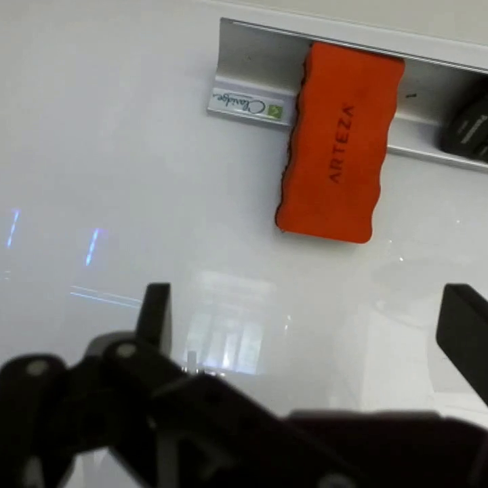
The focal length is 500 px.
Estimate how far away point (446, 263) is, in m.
0.327
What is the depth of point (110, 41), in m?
0.363
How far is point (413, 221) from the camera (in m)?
0.332
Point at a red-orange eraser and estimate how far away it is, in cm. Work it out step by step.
Location: (346, 102)
Endpoints: (321, 236), (357, 51)
Span in pixels = √((357 − 321)² + (236 − 51)²) = 188 px
Real span ≈ 11.0 cm
Depth = focal length × real span / span in pixels = 500 × 11.0 / 188 = 29.3 cm
